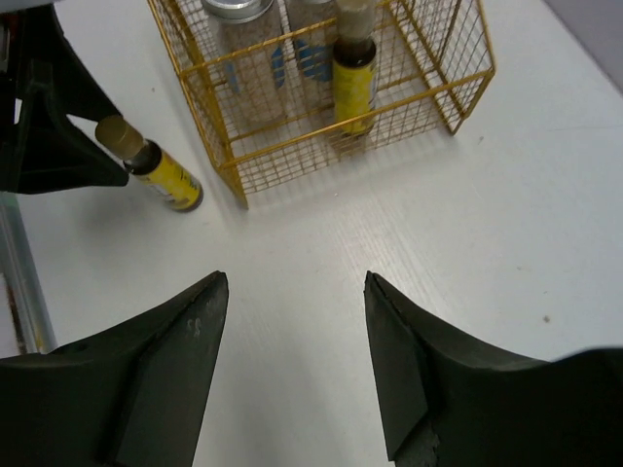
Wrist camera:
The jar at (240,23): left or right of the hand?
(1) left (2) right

(1)

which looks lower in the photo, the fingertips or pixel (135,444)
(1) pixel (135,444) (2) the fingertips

(1)

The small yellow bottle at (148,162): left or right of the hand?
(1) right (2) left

(2)

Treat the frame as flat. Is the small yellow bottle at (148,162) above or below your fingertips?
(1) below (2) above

(2)

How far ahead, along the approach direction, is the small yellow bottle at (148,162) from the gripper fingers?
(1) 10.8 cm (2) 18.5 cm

(2)

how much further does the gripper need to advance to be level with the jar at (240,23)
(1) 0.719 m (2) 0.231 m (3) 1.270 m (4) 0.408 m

(2)

